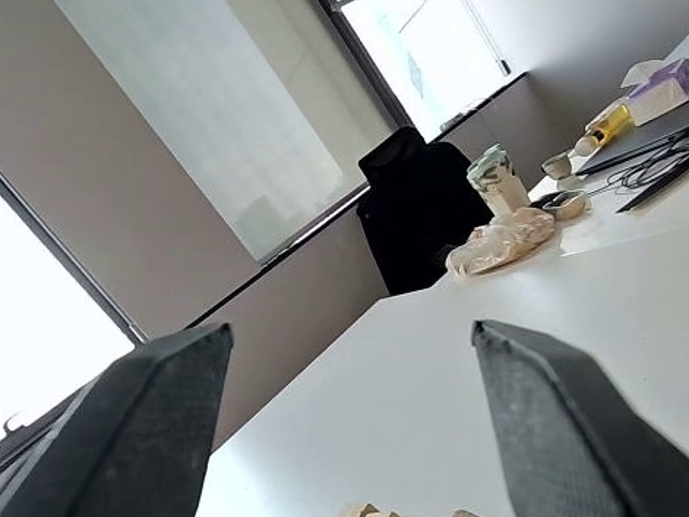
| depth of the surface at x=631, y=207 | 619 mm |
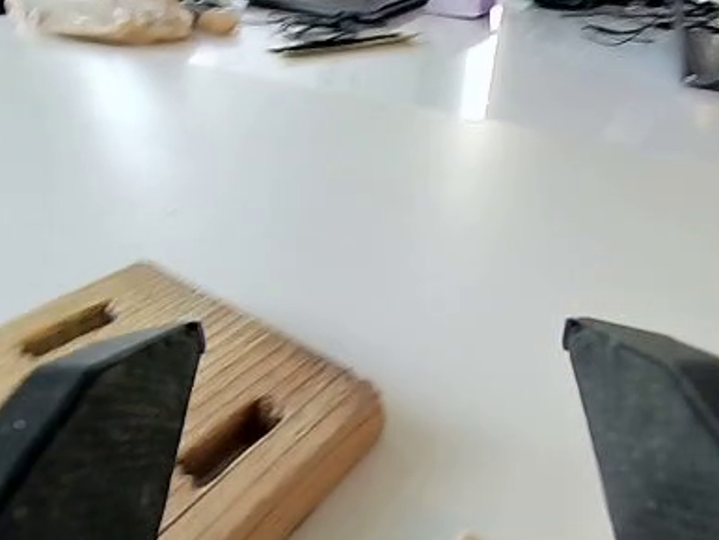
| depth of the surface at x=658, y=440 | 68 mm |
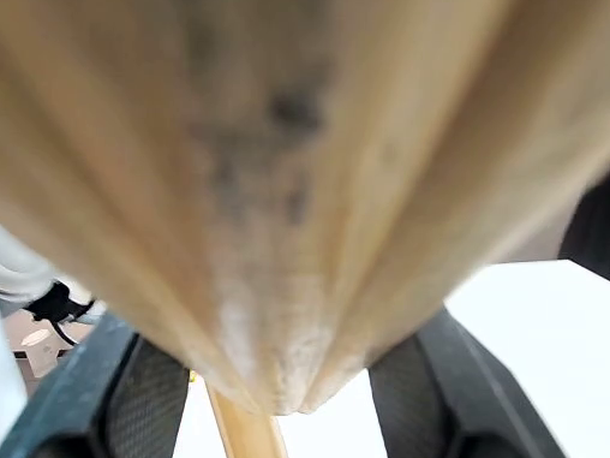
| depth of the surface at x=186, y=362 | 76 mm |
